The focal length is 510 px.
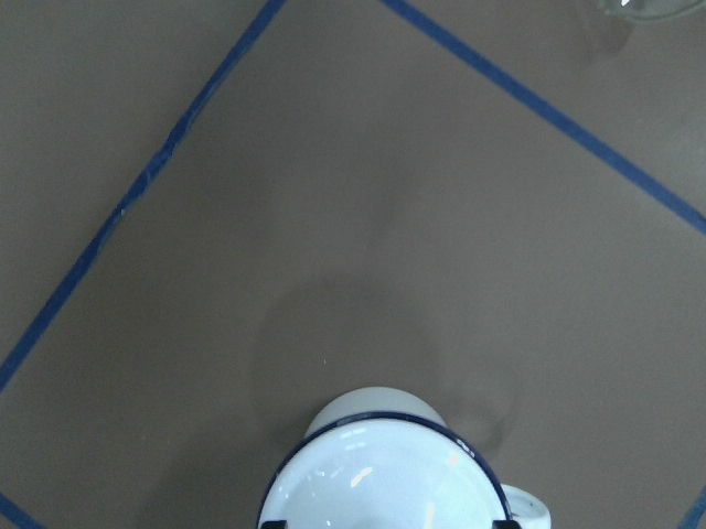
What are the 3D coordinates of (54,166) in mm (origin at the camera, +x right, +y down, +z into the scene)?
(-192, -65, 328)

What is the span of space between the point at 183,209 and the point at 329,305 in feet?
0.362

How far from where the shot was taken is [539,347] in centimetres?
31.4

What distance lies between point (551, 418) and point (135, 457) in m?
0.255

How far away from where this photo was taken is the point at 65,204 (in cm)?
32.7

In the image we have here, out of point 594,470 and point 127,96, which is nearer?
point 594,470

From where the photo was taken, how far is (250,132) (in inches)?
12.85

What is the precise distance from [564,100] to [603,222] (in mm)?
80

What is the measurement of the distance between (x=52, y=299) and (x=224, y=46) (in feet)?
0.638

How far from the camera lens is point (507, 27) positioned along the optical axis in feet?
1.069

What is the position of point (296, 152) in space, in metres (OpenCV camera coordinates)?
(-0.036, -0.073, 0.325)

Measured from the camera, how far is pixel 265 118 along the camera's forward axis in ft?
1.072

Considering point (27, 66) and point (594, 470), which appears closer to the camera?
point (594, 470)

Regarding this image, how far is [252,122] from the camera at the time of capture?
327 mm

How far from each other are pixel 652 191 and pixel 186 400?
31.6cm

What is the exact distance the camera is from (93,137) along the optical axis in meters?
0.329

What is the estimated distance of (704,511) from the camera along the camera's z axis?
306 millimetres

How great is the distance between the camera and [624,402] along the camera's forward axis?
31.1cm

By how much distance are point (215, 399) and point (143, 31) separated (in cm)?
24.1

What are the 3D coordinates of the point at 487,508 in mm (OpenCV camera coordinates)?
(55, 100, 211)
